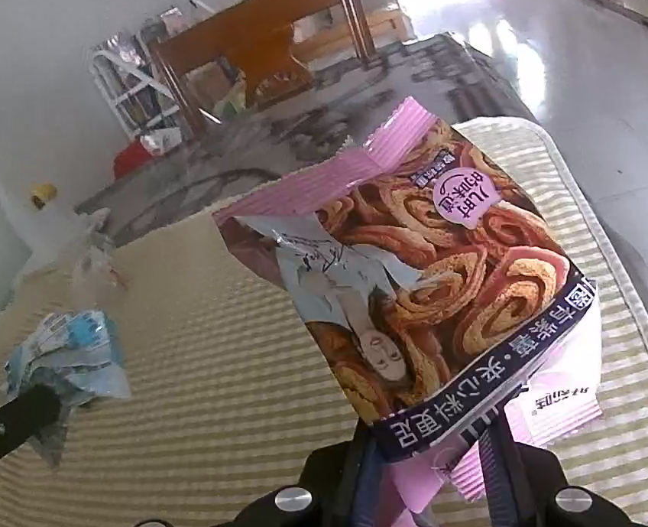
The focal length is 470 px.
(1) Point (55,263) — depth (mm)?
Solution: 638 mm
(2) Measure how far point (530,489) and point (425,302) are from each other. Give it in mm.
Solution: 52 mm
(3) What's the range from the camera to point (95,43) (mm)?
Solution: 1224 mm
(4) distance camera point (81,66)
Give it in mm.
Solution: 1151 mm
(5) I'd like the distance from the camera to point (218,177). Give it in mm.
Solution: 634 mm
